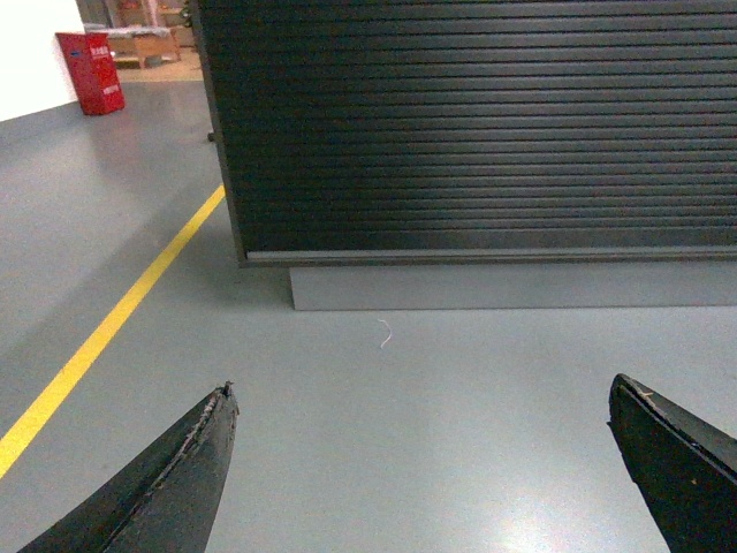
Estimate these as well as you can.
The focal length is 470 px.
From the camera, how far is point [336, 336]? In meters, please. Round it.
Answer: 1.02 meters
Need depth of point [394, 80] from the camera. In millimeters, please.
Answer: 803 millimeters
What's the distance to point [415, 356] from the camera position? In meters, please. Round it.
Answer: 0.96 meters
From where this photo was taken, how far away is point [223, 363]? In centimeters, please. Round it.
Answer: 95 centimeters
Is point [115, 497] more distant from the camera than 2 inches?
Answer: yes
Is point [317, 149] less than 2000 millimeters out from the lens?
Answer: yes
